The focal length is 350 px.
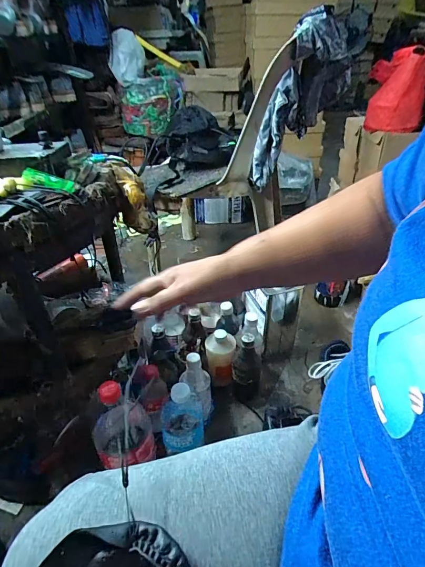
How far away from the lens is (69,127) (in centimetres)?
157.1

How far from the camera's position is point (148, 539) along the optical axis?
23.6 cm

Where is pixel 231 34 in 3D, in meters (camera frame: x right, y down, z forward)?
(0.108, -1.398, 1.988)

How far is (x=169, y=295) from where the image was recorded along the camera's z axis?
0.386m

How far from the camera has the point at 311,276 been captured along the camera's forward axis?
388mm

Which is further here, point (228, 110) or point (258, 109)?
point (228, 110)

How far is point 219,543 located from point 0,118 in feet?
4.571

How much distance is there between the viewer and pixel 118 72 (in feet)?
5.403

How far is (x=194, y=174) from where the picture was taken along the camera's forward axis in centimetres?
101.1

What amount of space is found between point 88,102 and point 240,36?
100.1cm

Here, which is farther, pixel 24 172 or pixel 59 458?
pixel 59 458

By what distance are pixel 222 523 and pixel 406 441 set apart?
177mm

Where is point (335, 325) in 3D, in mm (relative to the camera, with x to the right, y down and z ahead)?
(377, 129, 1079)

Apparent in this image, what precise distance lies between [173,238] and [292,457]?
1345 millimetres

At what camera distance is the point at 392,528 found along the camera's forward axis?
0.141 m

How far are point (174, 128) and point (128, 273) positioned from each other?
0.569m

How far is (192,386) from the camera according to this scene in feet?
2.480

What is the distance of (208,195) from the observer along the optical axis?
3.302 feet

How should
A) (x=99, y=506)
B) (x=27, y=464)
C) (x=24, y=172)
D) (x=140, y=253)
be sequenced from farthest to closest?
(x=140, y=253) → (x=27, y=464) → (x=24, y=172) → (x=99, y=506)

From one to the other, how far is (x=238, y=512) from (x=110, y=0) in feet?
9.078

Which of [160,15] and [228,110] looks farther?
[160,15]

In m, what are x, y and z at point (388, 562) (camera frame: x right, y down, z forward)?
(0.070, 0.111, 0.141)

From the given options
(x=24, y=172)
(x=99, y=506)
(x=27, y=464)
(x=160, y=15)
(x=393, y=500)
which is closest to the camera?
(x=393, y=500)
